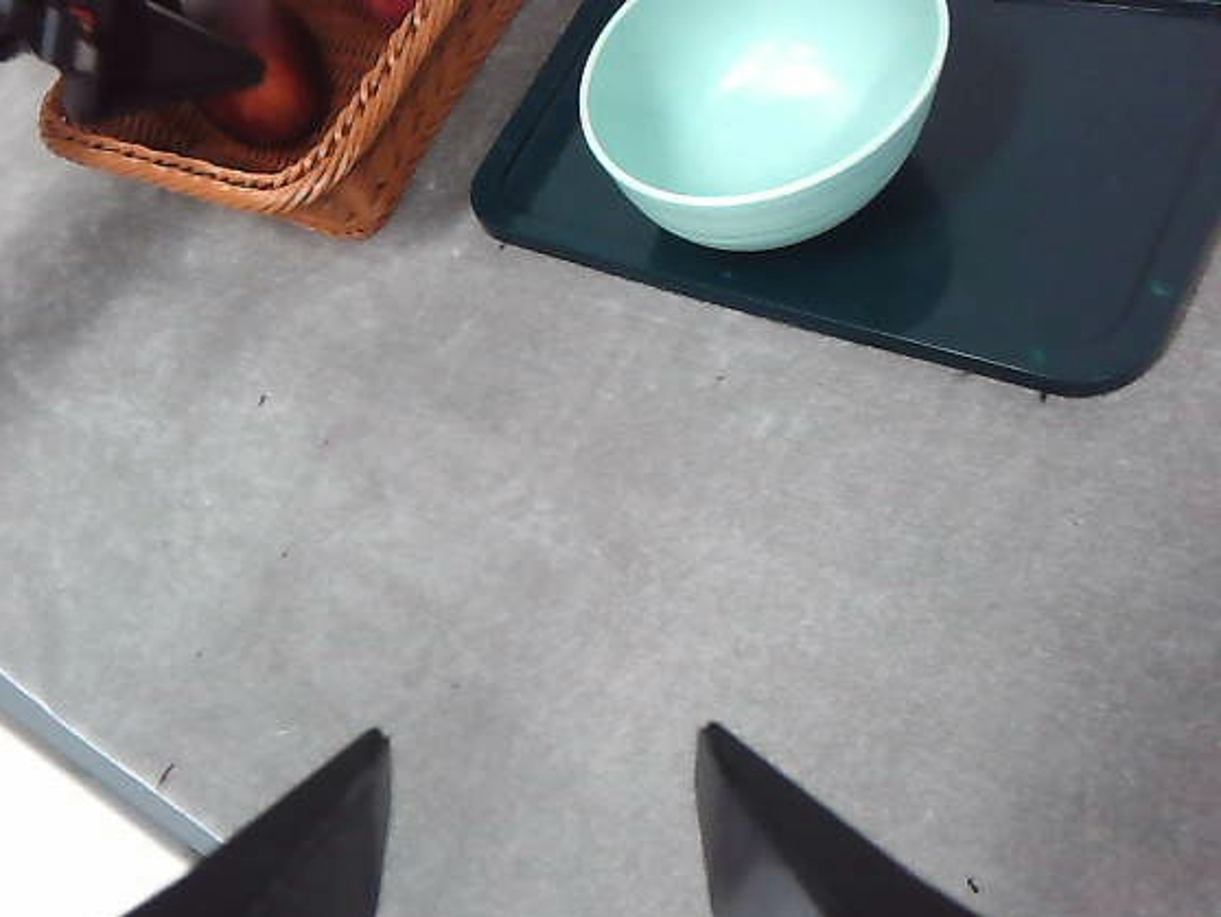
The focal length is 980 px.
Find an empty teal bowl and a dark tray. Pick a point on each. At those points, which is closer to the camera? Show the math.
Empty teal bowl: pixel (762, 112), depth: about 38.3 cm
Dark tray: pixel (1068, 244), depth: about 32.3 cm
Compare the depths: 32.3 < 38.3
Closer: dark tray
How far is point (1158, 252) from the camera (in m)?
0.309
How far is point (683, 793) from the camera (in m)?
0.300
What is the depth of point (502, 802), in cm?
31.9
